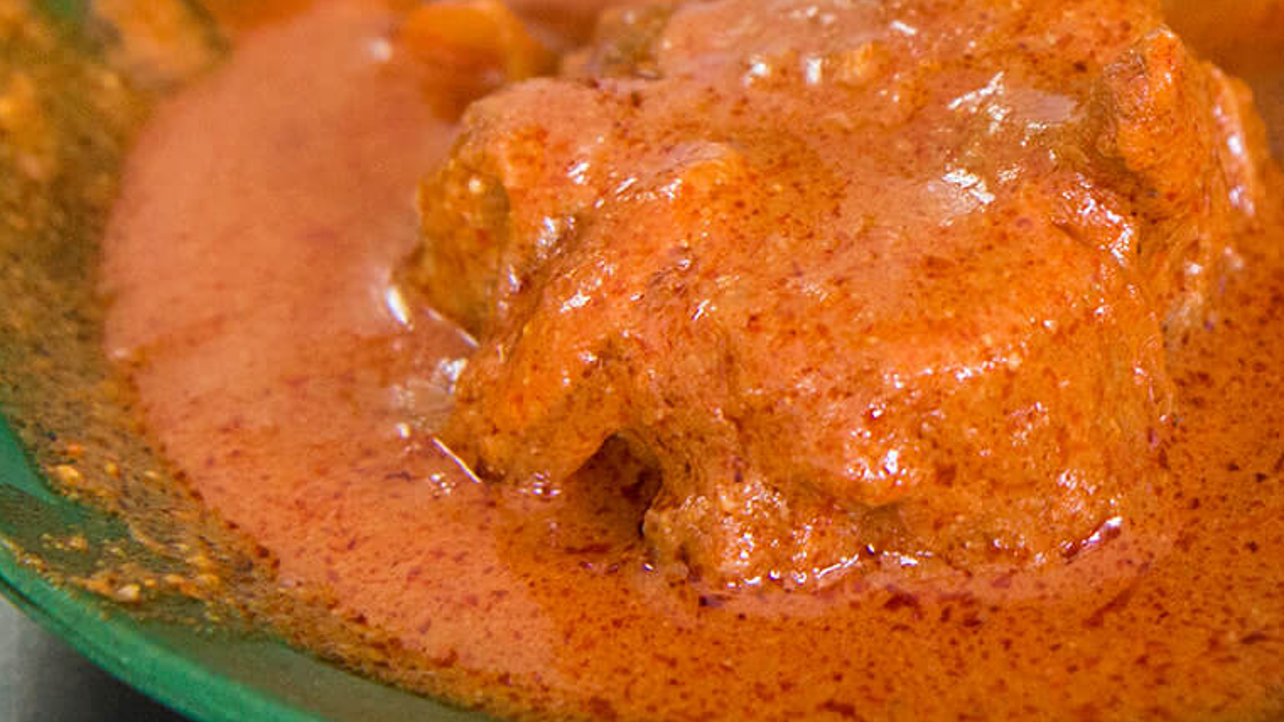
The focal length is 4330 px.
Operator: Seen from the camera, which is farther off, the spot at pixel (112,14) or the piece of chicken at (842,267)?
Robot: The spot at pixel (112,14)
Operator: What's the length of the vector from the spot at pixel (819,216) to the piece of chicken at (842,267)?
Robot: 0.2 inches
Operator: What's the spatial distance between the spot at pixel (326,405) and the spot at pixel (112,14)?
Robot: 2.1 inches
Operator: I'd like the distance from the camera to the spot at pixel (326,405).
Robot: 13.9 inches
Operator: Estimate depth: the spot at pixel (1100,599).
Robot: 13.0 inches
